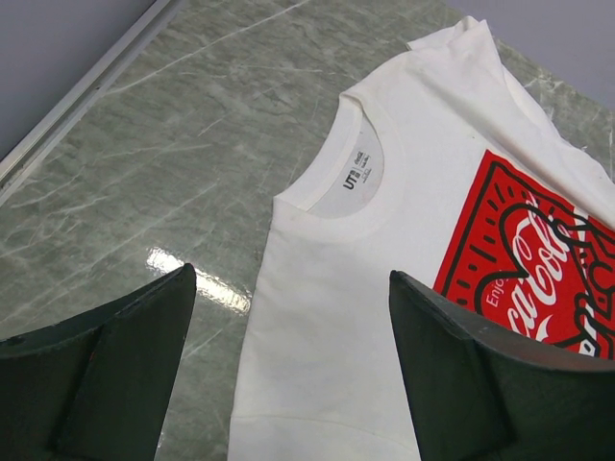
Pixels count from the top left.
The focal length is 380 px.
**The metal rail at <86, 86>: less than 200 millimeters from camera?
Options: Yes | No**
No

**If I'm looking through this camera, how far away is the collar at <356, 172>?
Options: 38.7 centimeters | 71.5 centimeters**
38.7 centimeters

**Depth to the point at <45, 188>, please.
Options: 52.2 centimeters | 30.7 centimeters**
30.7 centimeters

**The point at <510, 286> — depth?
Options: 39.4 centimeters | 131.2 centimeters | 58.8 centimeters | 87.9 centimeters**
39.4 centimeters

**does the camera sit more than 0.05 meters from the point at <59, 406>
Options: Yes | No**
Yes

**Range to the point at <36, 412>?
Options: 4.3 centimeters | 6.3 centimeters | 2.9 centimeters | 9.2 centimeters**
6.3 centimeters

